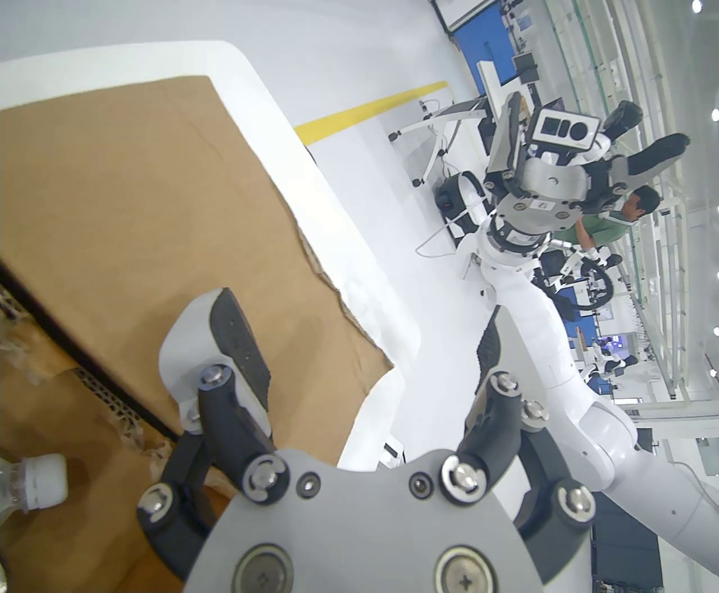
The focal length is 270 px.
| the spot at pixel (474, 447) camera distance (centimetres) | 6.8 |
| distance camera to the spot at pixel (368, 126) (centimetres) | 192.7 |
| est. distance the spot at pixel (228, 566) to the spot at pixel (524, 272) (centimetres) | 35.2 |
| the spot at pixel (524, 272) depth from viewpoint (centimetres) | 31.4 |
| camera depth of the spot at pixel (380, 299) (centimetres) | 49.3 |
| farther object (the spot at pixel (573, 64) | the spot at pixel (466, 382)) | spot at pixel (573, 64) |
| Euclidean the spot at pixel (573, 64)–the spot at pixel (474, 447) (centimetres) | 690.3 |
